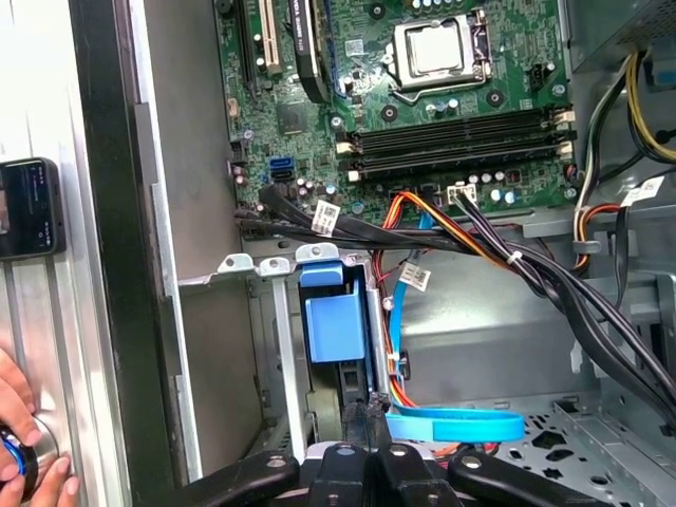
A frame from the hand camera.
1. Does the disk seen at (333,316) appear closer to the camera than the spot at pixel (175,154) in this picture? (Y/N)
Y
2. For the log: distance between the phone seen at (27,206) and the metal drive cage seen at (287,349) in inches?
11.6 inches
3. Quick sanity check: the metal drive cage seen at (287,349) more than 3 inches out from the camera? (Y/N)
Y
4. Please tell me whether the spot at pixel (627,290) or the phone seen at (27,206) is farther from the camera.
The phone seen at (27,206)
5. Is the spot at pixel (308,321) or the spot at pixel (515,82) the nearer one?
The spot at pixel (308,321)
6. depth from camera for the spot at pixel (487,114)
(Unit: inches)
11.5 inches
